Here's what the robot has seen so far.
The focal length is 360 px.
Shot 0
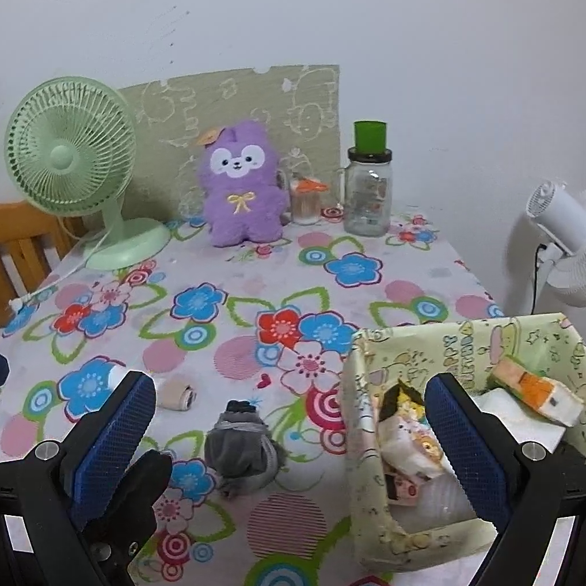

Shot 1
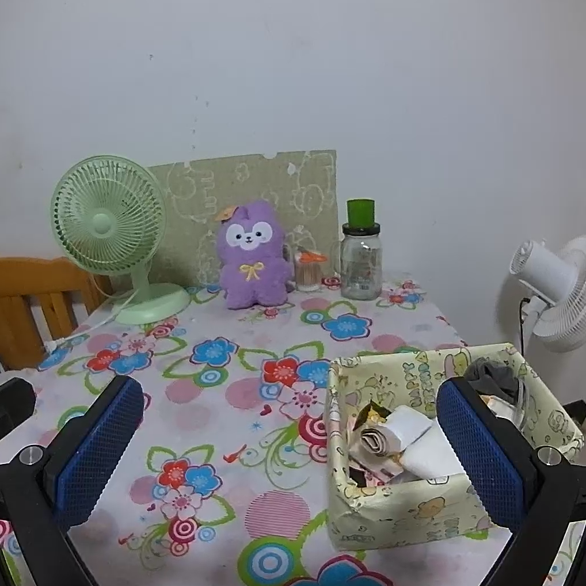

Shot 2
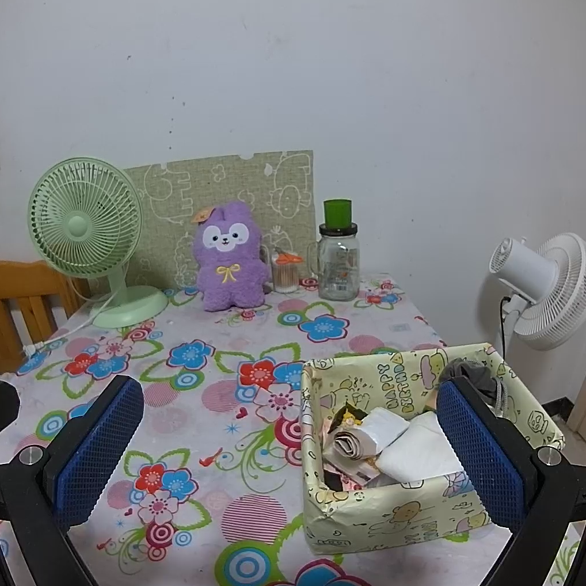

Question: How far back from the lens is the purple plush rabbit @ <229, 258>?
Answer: 0.658 m

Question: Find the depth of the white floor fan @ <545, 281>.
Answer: 0.637 m

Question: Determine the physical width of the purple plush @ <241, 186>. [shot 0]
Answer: 0.126 m

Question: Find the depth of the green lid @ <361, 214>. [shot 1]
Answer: 0.624 m

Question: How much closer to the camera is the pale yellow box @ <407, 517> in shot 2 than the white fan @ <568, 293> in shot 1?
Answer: 0.425 m

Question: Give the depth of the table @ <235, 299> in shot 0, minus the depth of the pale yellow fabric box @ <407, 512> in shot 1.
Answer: 0.277 m

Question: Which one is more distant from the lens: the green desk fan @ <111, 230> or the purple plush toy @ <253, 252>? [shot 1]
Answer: the purple plush toy

